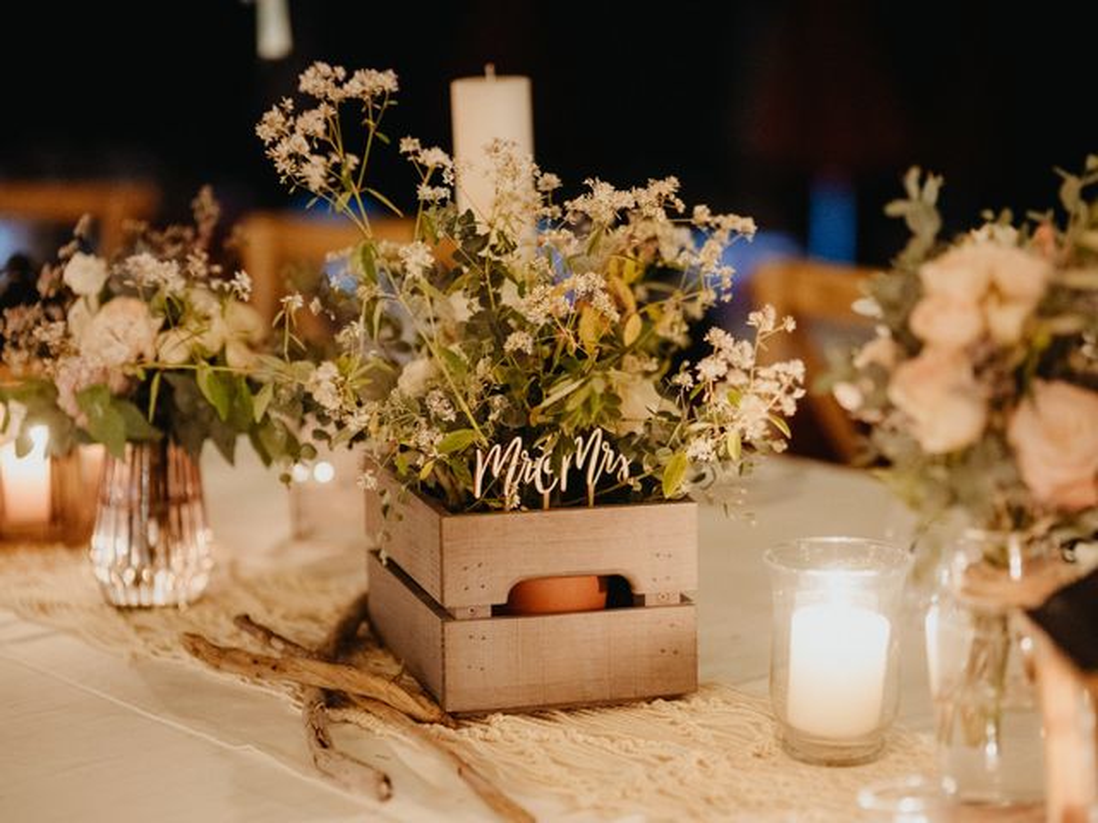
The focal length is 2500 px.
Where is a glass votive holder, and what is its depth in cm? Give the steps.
Position in the image: (836, 645)
Opposite edges: (831, 763), (839, 537)
Span in the image = √((839 - 831)² + (763 - 537)²) = 226 px
Physical span ≈ 12.8 cm
Depth = focal length · physical span / span in the image = 2500 · 12.8 / 226 = 141.6 cm
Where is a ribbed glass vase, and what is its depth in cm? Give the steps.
Position in the image: (151, 528)
Opposite edges: (151, 606), (153, 443)
Span in the image = √((153 - 151)² + (606 - 443)²) = 163 px
Physical span ≈ 11.3 cm
Depth = focal length · physical span / span in the image = 2500 · 11.3 / 163 = 173.3 cm
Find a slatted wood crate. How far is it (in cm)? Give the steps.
Position in the image: (549, 647)
Opposite edges: (371, 595), (693, 612)
Span in the image = √((693 - 371)² + (612 - 595)²) = 322 px
Physical span ≈ 19.6 cm
Depth = focal length · physical span / span in the image = 2500 · 19.6 / 322 = 152.2 cm
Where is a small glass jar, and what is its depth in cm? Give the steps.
Position in the image: (987, 671)
Opposite edges: (980, 530), (990, 801)
Span in the image = √((990 - 980)² + (801 - 530)²) = 271 px
Physical span ≈ 14.1 cm
Depth = focal length · physical span / span in the image = 2500 · 14.1 / 271 = 130.1 cm
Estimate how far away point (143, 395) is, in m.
1.707
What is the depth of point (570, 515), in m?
1.504
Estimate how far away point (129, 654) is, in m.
1.638
